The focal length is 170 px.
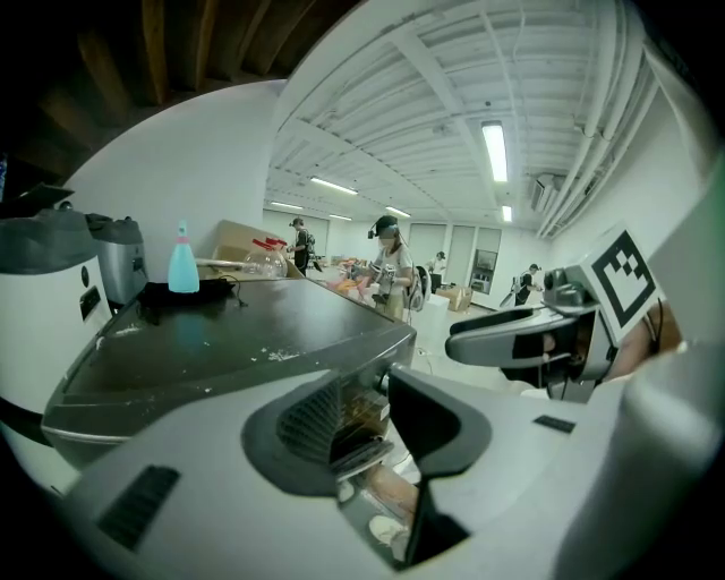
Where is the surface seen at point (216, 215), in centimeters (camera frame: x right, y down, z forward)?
(-113.2, -55.3, 102.1)

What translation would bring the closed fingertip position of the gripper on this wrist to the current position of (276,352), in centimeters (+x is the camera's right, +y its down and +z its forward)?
(-12.9, 3.9, 10.6)

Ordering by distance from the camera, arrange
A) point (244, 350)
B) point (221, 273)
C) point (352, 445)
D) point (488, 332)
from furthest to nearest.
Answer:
1. point (221, 273)
2. point (352, 445)
3. point (244, 350)
4. point (488, 332)

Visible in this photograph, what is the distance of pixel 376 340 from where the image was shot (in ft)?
0.956

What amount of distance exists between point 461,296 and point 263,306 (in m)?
4.747

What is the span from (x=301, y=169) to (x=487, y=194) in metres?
4.006

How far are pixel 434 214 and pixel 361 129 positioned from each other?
3.877m

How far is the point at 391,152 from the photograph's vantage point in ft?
7.626

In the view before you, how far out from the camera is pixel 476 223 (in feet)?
15.144

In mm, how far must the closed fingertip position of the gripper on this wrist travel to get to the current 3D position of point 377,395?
203

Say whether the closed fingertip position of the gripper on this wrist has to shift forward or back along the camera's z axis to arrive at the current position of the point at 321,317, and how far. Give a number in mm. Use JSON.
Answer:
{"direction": "forward", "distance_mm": 242}

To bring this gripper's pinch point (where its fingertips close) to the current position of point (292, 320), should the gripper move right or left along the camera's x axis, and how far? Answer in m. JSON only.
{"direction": "left", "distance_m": 0.147}

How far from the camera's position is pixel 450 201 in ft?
12.487

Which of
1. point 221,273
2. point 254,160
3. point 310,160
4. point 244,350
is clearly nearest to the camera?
point 244,350

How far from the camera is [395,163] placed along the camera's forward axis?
2.671m

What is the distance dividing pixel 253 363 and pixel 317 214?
580.7 cm

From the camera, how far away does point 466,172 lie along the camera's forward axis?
7.725 ft

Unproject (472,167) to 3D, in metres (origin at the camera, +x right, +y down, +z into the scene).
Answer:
(1.760, -1.929, 2.115)

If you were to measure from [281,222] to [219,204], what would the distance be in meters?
5.050

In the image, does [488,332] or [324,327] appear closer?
[488,332]

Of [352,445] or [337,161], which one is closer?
[352,445]

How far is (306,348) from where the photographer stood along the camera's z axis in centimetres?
23.8

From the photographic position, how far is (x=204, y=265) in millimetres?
573

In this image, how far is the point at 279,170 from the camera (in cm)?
328.0

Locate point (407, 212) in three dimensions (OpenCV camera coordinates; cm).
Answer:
(141.0, -239.5, 510.3)

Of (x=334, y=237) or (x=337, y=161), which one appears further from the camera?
(x=334, y=237)

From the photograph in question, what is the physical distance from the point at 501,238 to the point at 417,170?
11.395 ft
